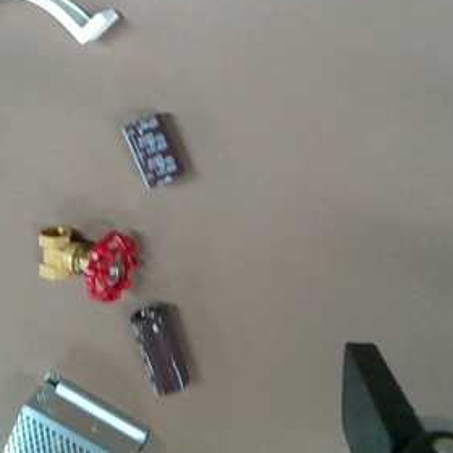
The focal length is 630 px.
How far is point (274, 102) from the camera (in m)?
0.431
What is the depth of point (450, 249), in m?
0.424
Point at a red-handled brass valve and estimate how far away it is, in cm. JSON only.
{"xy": [107, 262], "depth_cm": 44.0}
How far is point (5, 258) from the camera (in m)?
0.505
